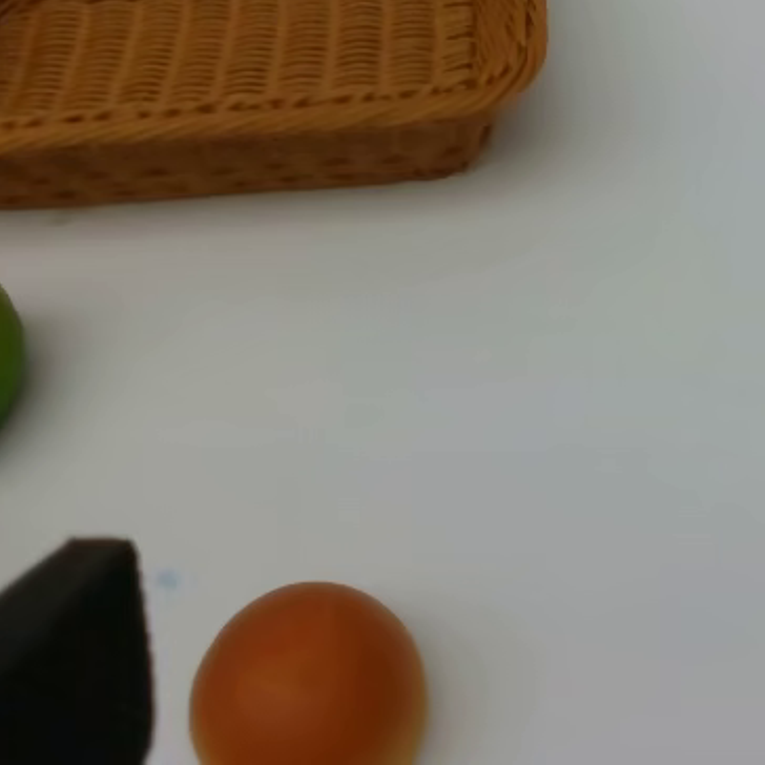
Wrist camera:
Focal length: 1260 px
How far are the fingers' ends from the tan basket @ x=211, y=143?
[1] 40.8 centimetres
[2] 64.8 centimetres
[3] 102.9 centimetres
1
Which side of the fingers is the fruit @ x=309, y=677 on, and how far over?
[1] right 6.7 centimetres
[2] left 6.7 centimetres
2
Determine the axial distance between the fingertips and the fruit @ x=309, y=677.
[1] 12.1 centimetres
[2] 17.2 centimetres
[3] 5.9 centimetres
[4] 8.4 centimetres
2
